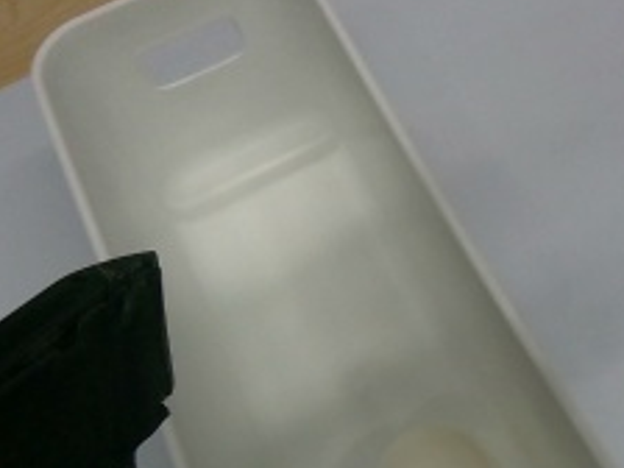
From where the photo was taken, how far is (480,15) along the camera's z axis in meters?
0.31

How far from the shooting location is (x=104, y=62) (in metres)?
0.24

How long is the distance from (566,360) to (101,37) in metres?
0.21

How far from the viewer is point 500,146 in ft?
0.91

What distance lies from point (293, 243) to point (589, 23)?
0.19 m

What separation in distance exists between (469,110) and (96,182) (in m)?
0.17

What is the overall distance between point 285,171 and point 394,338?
9.6 cm

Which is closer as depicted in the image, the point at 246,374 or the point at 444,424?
the point at 444,424

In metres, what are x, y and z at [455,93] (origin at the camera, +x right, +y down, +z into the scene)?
(0.071, -0.069, 0.293)

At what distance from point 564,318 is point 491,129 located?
3.82 inches

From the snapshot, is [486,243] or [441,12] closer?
[486,243]

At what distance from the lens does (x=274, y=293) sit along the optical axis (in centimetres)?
27.0

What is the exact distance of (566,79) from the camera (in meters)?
0.28

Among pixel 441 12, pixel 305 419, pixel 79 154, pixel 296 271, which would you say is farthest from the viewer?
pixel 441 12

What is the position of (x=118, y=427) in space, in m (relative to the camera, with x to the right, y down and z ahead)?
(-0.023, 0.024, 0.078)

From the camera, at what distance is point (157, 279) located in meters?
0.09

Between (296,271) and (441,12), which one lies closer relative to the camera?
(296,271)

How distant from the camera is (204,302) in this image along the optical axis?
27.4 cm

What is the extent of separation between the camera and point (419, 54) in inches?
12.05

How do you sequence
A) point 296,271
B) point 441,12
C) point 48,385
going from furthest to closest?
point 441,12, point 296,271, point 48,385

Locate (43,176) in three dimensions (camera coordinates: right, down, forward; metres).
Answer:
(-0.130, -0.028, 0.324)

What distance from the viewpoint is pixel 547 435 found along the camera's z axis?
0.17 m

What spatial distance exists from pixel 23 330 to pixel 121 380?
0.52 inches
